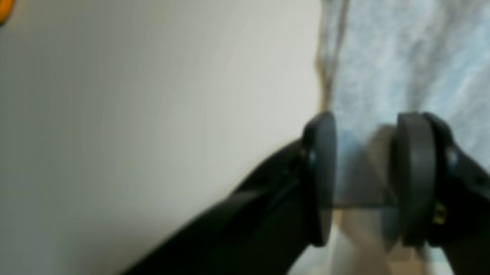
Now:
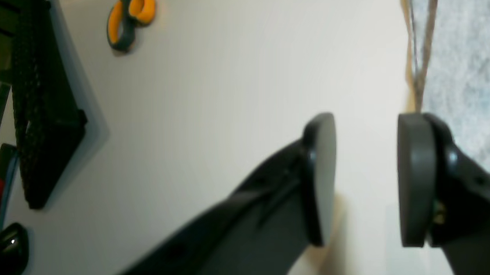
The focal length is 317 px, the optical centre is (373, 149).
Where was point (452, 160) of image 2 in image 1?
on the gripper
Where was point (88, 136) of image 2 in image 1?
out of view
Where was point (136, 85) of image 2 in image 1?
out of view
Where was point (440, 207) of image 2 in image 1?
on the gripper
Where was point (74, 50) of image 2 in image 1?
out of view
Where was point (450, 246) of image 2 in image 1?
on the gripper
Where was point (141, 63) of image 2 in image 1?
out of view
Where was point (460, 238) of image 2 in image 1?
on the gripper
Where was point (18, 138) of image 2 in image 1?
out of view
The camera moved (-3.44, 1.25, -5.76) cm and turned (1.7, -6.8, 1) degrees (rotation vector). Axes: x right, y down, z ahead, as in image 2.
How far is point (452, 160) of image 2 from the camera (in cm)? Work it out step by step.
Match in image 1: it moves with the camera, so can't triangulate
Estimated depth ≈ 8.9 cm
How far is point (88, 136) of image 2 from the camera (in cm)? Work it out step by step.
Match in image 1: out of view, so can't triangulate
Estimated depth ≈ 34.5 cm
